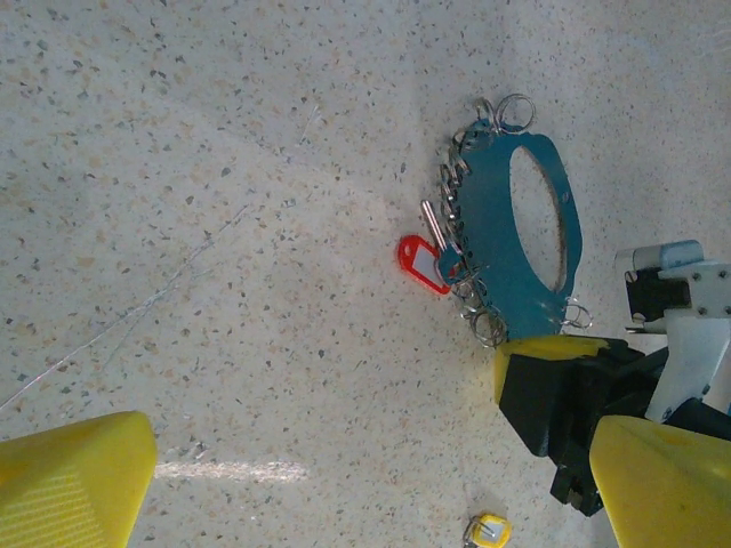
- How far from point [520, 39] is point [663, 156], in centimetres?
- 23.3 centimetres
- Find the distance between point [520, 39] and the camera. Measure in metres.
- 0.277 metres
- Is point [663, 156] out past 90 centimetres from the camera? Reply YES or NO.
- NO
